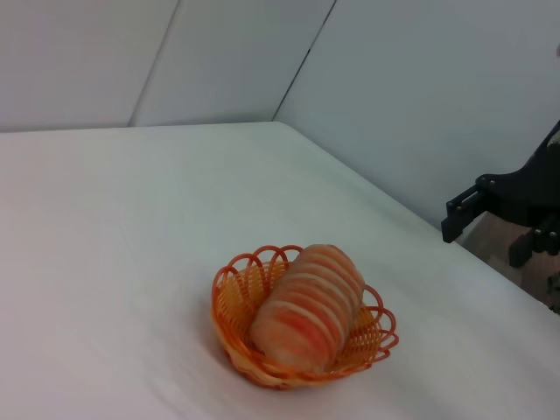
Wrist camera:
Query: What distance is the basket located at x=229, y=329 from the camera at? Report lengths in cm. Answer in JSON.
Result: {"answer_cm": 36.5}
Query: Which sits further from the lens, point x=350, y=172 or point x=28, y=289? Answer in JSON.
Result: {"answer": "point x=350, y=172"}
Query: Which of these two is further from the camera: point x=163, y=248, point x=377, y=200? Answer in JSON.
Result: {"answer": "point x=377, y=200"}
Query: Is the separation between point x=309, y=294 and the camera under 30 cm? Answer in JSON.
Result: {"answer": false}
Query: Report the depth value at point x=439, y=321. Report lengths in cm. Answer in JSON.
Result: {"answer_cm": 60.5}
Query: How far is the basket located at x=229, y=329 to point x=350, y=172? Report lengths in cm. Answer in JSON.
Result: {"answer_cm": 59.9}
